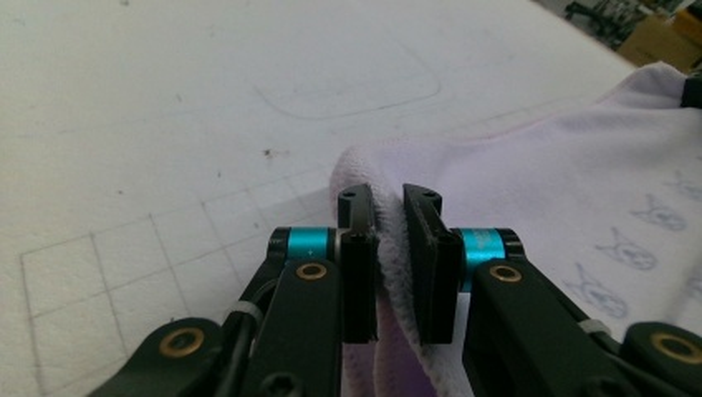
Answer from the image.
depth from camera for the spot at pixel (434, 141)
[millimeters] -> 218 millimeters
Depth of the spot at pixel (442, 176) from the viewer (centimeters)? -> 20.4 centimeters
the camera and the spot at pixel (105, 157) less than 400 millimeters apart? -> Yes
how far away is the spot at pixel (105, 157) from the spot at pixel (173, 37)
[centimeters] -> 10.7 centimeters
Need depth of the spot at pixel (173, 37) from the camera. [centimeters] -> 22.0 centimeters
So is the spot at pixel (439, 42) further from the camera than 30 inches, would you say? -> No
